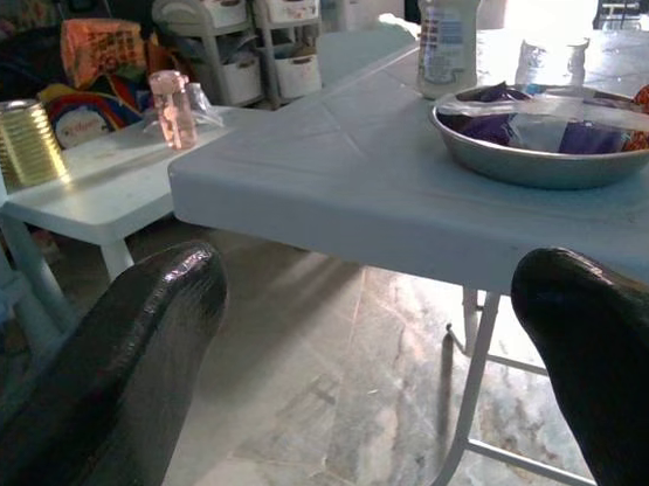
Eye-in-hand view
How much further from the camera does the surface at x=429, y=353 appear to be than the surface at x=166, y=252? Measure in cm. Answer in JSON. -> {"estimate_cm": 107.2}
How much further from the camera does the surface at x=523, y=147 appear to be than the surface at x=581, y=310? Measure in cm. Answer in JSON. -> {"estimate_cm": 23.5}
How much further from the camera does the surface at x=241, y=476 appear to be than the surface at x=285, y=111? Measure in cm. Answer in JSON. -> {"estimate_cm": 45.0}
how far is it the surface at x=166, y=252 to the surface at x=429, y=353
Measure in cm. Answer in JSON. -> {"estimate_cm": 114.3}
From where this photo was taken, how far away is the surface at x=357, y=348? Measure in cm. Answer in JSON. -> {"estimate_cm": 119.2}
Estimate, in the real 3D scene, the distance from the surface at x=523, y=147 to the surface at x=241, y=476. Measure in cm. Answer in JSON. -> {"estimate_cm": 86.5}
